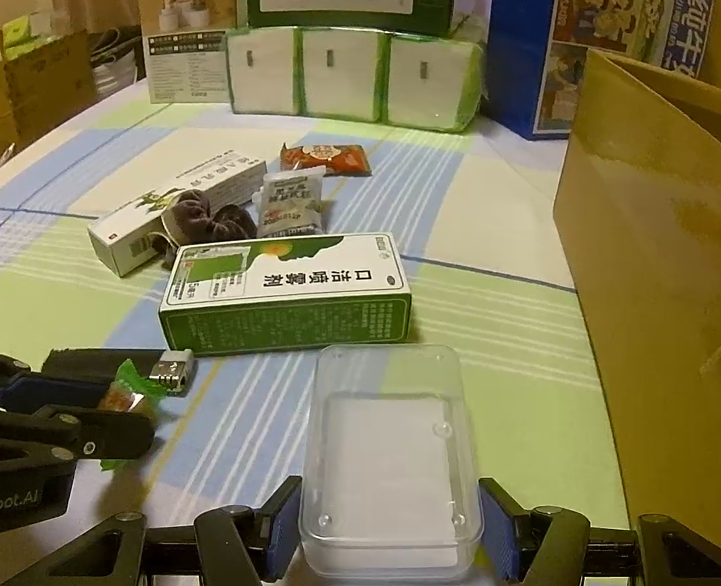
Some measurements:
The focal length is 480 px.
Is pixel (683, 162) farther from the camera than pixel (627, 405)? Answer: nope
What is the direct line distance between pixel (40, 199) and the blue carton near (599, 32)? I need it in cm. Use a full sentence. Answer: The real-world distance between pixel (40, 199) and the blue carton near (599, 32) is approximately 54.7 cm.
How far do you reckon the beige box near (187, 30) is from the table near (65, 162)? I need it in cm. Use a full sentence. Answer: The direct distance between the beige box near (187, 30) and the table near (65, 162) works out to 19.8 cm.
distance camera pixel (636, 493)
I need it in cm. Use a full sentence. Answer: Pixel (636, 493) sits 15.3 cm from the camera.
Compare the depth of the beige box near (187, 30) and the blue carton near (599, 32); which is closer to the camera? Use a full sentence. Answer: Between the blue carton near (599, 32) and the beige box near (187, 30), the nearer to the camera turns out to be the blue carton.
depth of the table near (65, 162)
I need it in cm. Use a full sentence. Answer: The table near (65, 162) lies at roughly 43.0 cm from the camera.
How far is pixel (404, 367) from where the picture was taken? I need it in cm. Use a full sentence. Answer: Along the camera's viewing axis, pixel (404, 367) is 16.5 cm out.
